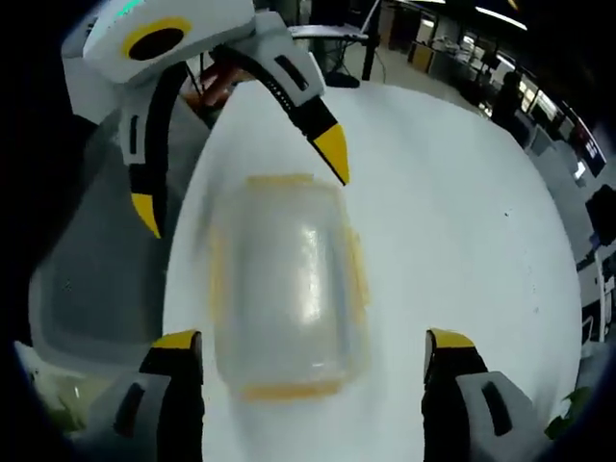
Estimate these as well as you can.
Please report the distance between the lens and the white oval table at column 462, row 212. 26.7 cm
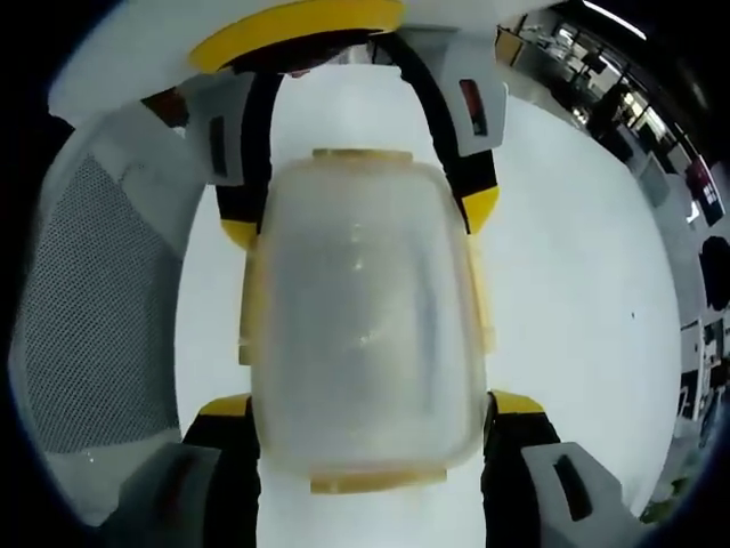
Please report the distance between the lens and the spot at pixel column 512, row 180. 23.9 cm
